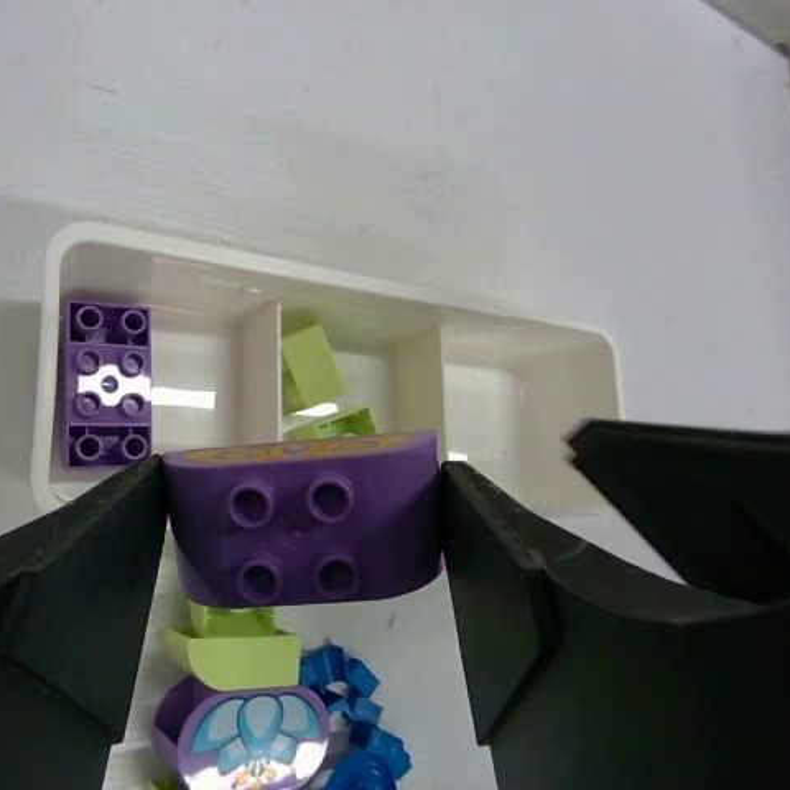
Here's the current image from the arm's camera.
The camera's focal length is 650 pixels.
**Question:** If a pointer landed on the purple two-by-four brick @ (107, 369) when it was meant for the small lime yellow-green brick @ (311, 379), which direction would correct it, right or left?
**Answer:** right

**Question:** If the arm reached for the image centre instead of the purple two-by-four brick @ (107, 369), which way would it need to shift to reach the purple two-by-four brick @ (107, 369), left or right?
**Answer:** left

